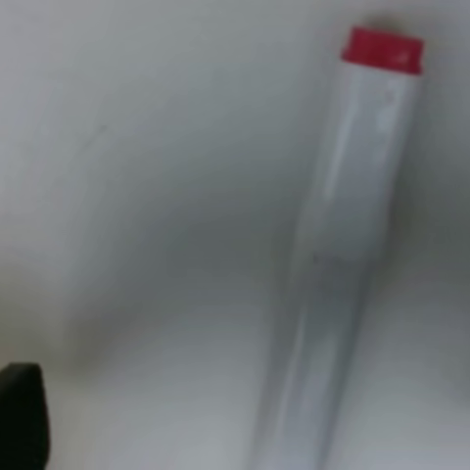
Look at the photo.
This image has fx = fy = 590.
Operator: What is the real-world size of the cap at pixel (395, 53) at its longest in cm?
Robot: 1.3
